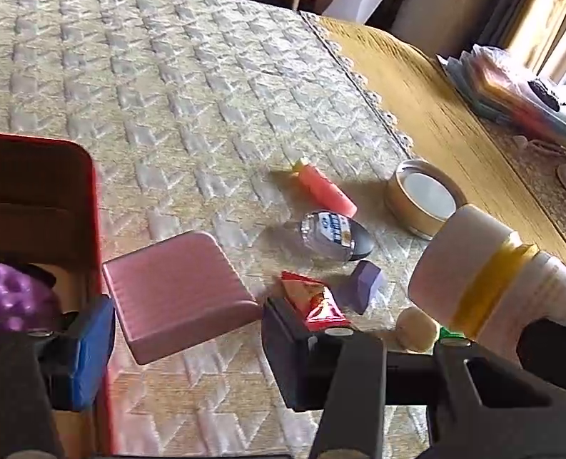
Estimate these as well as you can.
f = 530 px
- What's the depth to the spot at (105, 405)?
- Estimated at 18.1 centimeters.
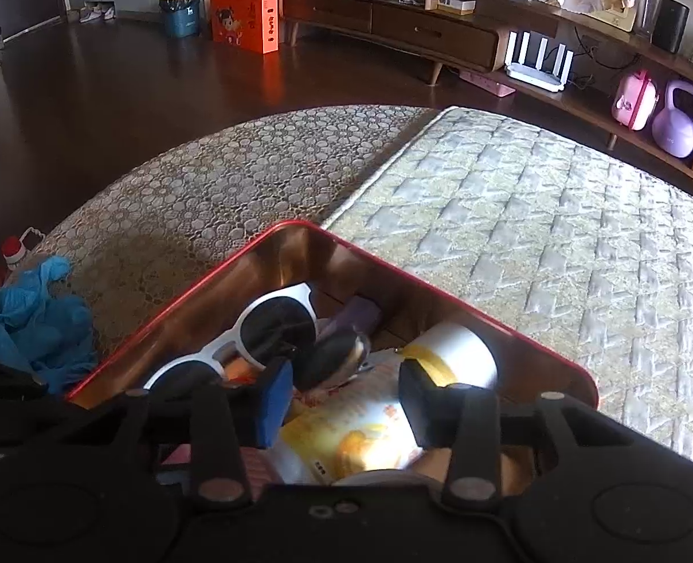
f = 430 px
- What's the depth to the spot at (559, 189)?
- Estimated at 35.5 centimeters.
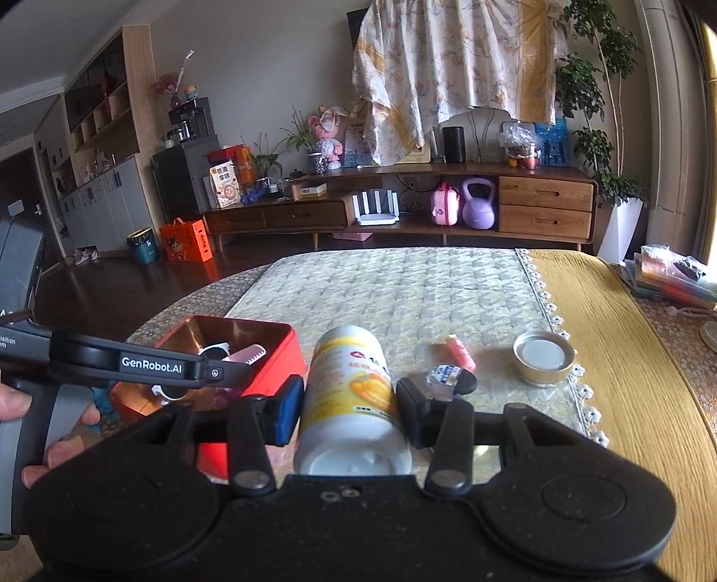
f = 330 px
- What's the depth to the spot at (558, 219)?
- Estimated at 136.8 centimeters.
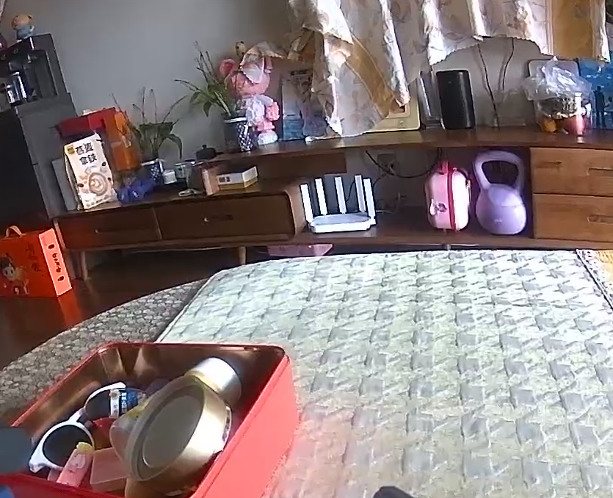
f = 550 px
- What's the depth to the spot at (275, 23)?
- Estimated at 199.9 centimeters.
